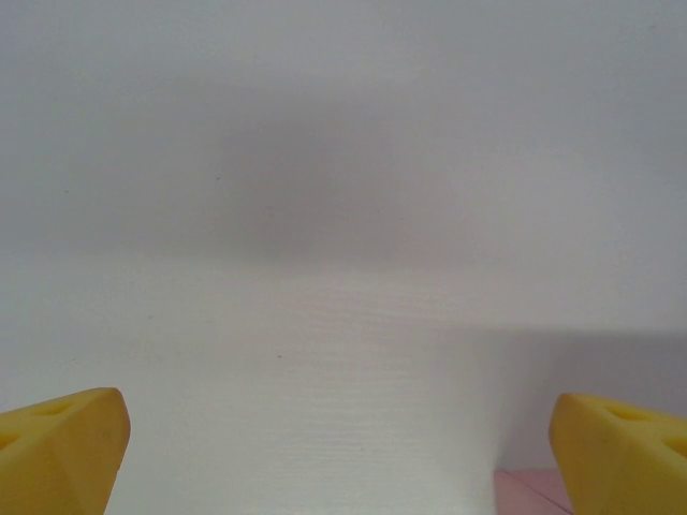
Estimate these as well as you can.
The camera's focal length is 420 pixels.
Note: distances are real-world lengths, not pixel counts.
**Question:** How far is pixel 200,407 away from pixel 141,90?
**Answer:** About 16.5 cm

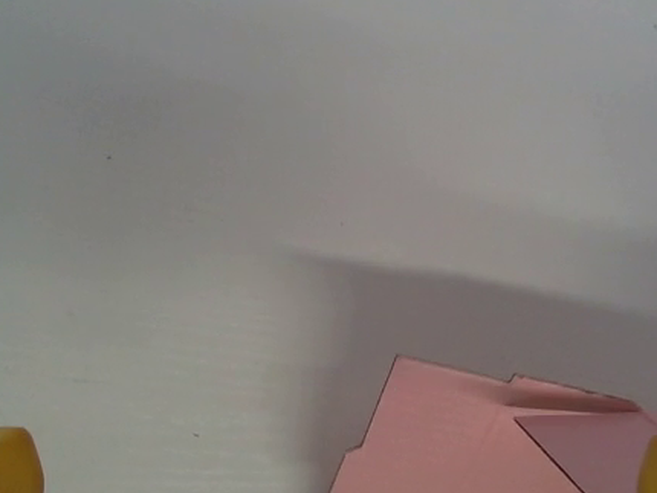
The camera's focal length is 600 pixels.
**Question:** How far is pixel 584,377 away from pixel 274,347?
**Answer:** About 14.2 cm

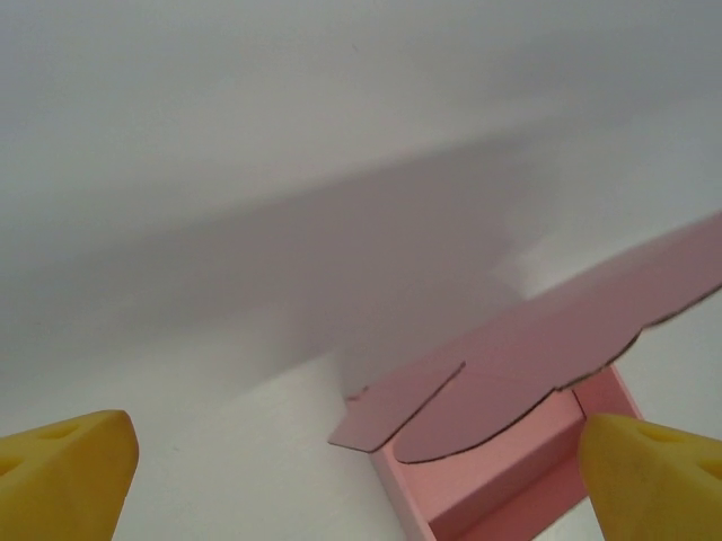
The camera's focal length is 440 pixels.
**Question:** How far is pixel 481,132 away from pixel 510,65?
**Answer:** About 9.1 cm

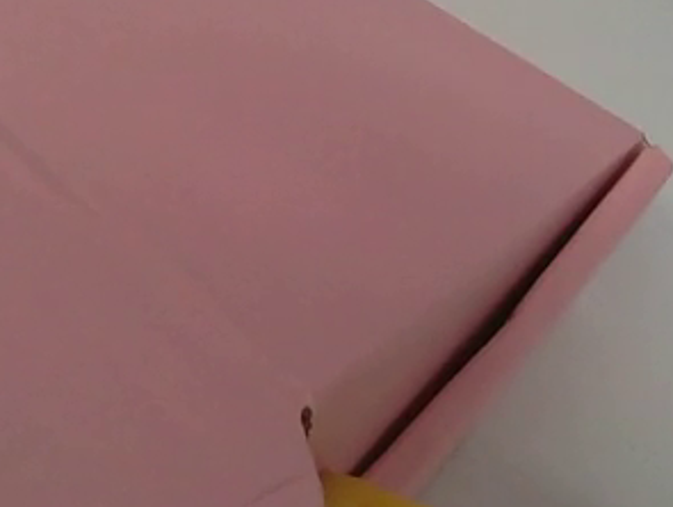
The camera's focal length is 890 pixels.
**Question:** How far is pixel 126,10 away from pixel 90,314?
**Answer:** About 5.3 cm

